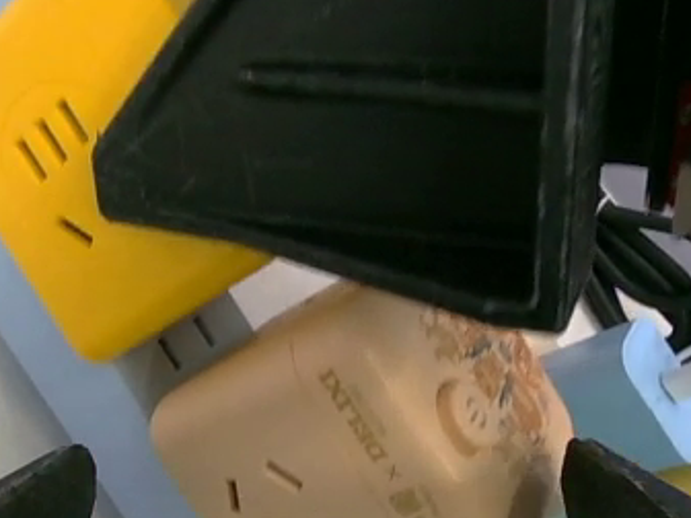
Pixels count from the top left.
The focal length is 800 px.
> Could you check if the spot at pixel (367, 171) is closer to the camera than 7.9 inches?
Yes.
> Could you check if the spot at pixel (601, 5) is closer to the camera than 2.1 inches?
No.
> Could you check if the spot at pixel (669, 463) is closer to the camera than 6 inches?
No.
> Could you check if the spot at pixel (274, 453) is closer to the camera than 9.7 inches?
Yes.
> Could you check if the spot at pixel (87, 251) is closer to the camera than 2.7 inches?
No.
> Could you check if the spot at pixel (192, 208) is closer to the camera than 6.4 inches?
Yes.
